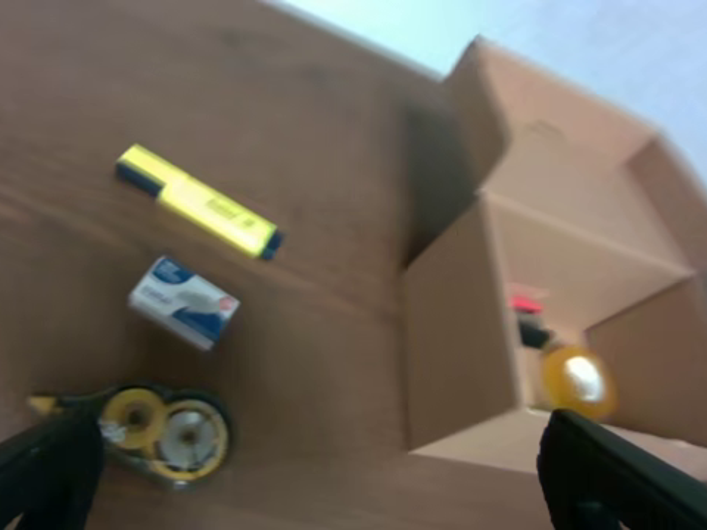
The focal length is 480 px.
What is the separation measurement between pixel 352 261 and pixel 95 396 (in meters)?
0.196

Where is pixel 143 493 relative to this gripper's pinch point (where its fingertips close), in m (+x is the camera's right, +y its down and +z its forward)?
(-0.091, 0.075, 0.124)

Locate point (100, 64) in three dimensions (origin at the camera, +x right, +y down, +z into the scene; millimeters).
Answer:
(-191, -152, 346)

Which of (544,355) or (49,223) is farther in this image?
(544,355)

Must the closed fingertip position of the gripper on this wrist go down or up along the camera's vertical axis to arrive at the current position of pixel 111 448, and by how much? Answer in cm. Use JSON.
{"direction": "down", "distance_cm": 5.2}

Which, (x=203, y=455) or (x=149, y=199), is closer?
(x=203, y=455)

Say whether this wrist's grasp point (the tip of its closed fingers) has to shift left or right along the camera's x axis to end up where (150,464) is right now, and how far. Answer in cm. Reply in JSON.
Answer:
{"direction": "left", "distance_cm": 8.8}

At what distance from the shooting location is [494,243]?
277mm

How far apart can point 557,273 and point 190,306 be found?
264mm

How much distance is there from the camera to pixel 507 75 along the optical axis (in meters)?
0.380

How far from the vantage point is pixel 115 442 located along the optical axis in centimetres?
21.4

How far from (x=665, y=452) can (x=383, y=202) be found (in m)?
0.255

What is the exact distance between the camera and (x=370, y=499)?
10.64 inches

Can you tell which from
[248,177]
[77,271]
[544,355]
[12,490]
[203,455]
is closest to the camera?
[12,490]

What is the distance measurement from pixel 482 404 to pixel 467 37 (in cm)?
44.6

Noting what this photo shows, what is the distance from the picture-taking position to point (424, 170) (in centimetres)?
46.3

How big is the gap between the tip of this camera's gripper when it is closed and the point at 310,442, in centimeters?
18.9

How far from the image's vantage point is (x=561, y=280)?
1.226 feet

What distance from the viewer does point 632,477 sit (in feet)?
0.236

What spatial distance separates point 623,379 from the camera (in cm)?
38.2

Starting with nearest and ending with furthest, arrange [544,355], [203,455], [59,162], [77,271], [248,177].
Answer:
[203,455]
[77,271]
[59,162]
[248,177]
[544,355]

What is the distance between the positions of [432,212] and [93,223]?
277mm

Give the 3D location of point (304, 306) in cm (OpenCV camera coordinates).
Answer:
(-3.3, 2.8, 31.8)

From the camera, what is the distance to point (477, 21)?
0.530m

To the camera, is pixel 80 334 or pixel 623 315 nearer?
pixel 80 334

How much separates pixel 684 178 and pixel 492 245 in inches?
8.89

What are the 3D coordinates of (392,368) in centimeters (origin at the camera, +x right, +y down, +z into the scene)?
(2.5, 7.0, 32.3)
